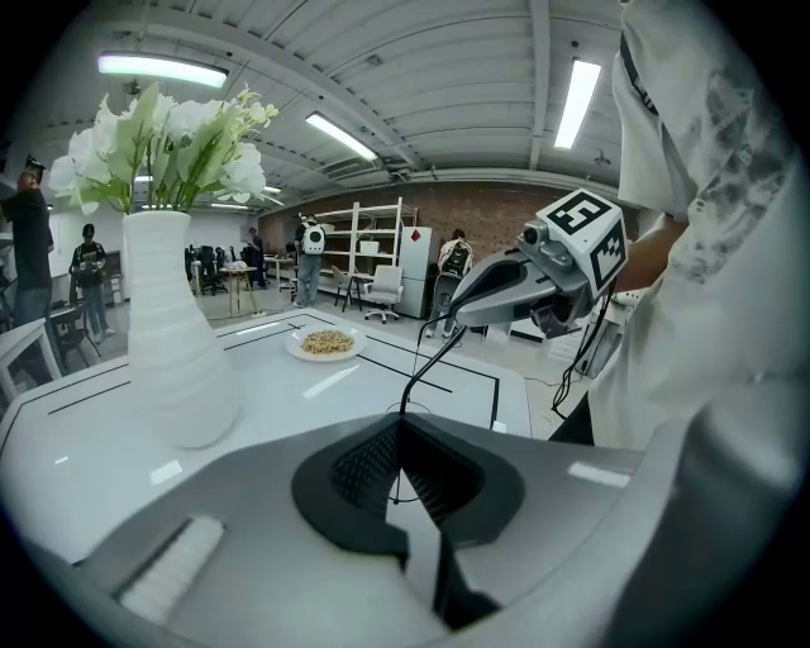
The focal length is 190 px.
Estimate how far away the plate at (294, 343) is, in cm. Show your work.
True span: about 14.8 cm
Opposite edges: (287, 342), (366, 342)
Span in the image = 366 - 287 = 79 px
Distance from the camera = focal length * true span / span in the image = 190 * 14.8 / 79 = 35.6 cm
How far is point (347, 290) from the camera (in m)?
3.343
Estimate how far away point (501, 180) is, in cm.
250.1
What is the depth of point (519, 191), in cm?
254.7
